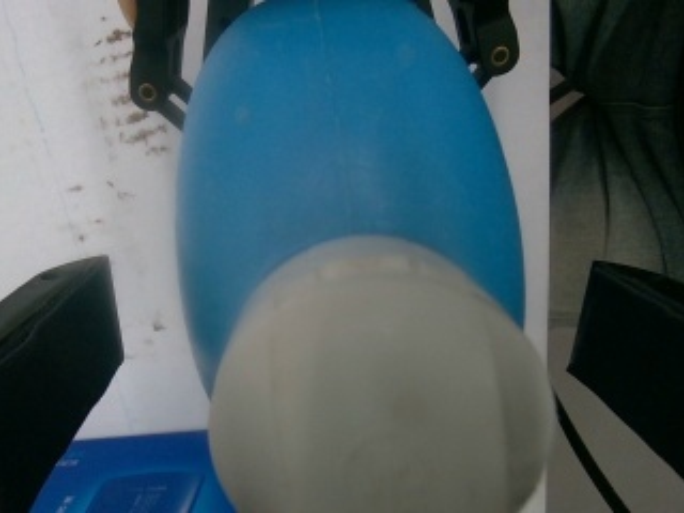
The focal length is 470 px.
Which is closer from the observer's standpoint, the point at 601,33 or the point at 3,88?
the point at 3,88

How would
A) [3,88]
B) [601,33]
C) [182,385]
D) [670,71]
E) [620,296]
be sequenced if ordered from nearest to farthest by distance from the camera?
[620,296]
[3,88]
[182,385]
[670,71]
[601,33]

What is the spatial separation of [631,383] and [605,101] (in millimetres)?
407

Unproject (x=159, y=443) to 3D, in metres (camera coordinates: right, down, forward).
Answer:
(-0.129, 0.132, 0.315)

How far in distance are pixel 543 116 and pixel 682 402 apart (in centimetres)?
22.6

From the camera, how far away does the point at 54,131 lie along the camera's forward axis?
0.871ft

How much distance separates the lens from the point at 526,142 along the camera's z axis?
0.930ft

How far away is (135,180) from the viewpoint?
27.6cm

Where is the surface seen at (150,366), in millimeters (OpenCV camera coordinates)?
(-133, 77, 312)

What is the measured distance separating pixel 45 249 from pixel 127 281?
0.056m

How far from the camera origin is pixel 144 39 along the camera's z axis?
0.312 ft

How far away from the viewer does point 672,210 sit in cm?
40.4

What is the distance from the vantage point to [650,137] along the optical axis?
0.395 meters

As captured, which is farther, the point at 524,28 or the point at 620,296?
the point at 524,28

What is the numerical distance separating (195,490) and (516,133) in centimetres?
28.5

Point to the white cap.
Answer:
[381,385]

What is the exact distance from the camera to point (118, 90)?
26.1 cm

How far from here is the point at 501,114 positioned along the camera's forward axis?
0.278m
